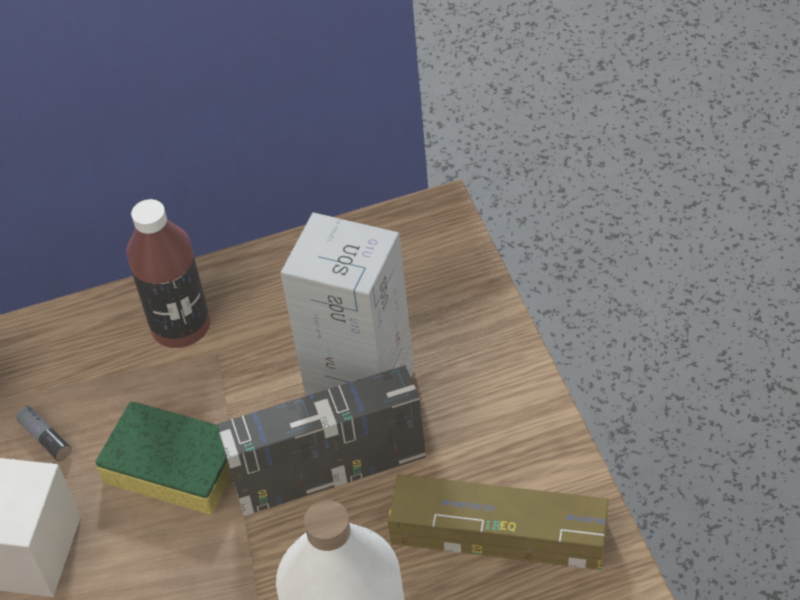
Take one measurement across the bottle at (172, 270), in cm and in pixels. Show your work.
True size: about 5.9 cm
Edges: (135, 282), (195, 264)
Size in the image = sqrt((195 - 135)^2 + (282 - 264)^2) = 63 px
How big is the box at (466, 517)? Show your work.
True size: about 18.6 cm
Edges: (390, 509), (605, 534)
Size in the image = sqrt((605 - 390)^2 + (534 - 509)^2) = 216 px
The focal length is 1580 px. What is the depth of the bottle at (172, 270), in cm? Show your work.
Distance = focal length * true size / size in the image = 1580 * 5.9 / 63 = 148.0 cm
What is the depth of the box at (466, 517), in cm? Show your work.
Distance = focal length * true size / size in the image = 1580 * 18.6 / 216 = 136.1 cm
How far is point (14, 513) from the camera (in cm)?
134.1
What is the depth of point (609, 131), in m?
2.775
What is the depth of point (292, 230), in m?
1.643
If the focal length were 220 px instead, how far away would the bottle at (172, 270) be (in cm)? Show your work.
Distance = focal length * true size / size in the image = 220 * 5.9 / 63 = 20.6 cm
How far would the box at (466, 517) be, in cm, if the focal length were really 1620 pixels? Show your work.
Distance = focal length * true size / size in the image = 1620 * 18.6 / 216 = 139.5 cm
